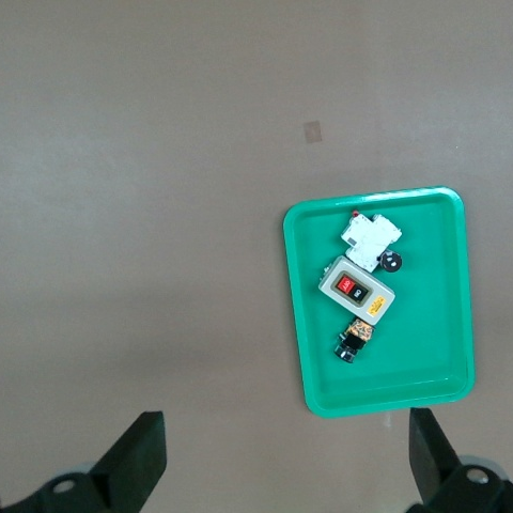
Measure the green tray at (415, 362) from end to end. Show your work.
True size ≈ 33.1 cm
Endpoints: (371, 194), (394, 408)
Size in the image = √((394 - 371)² + (408 - 194)²) = 215 px
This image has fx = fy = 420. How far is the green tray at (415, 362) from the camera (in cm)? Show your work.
Depth = focal length · true size / size in the image = 420 · 33.1 / 215 = 64.7 cm
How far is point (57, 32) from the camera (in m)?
0.57
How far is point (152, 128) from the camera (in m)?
0.59
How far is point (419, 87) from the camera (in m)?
0.60
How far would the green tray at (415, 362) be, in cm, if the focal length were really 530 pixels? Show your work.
Depth = focal length · true size / size in the image = 530 · 33.1 / 215 = 81.6 cm
